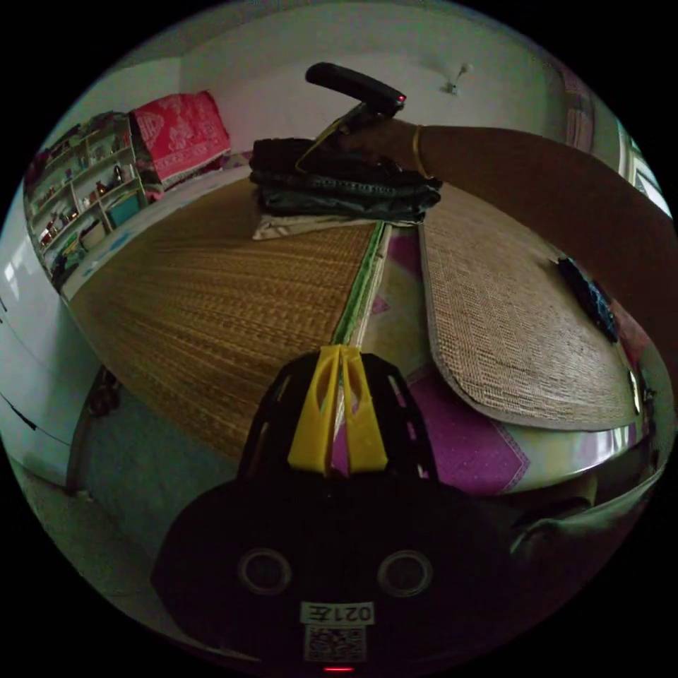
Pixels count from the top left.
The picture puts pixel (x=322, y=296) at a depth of 12 inches.
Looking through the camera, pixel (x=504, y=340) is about 12 inches away.
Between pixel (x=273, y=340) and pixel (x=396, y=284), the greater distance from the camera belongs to pixel (x=396, y=284).
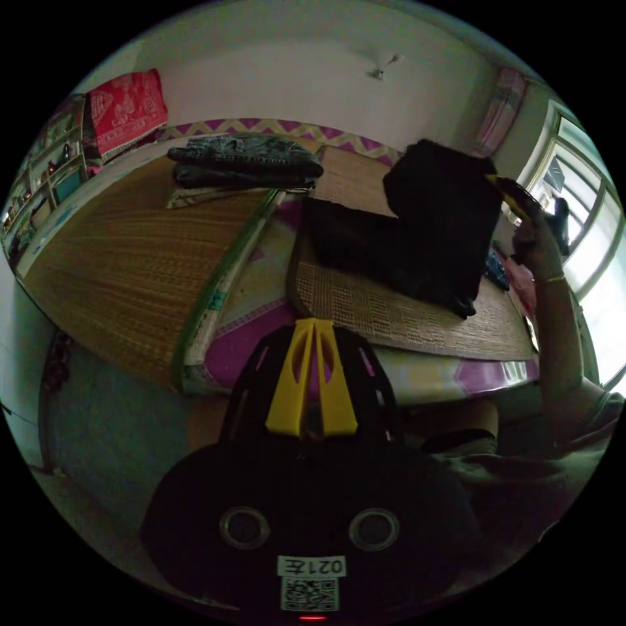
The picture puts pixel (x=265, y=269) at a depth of 14 inches.
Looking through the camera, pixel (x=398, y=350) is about 13 inches away.
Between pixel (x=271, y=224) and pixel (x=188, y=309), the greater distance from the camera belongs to pixel (x=271, y=224).
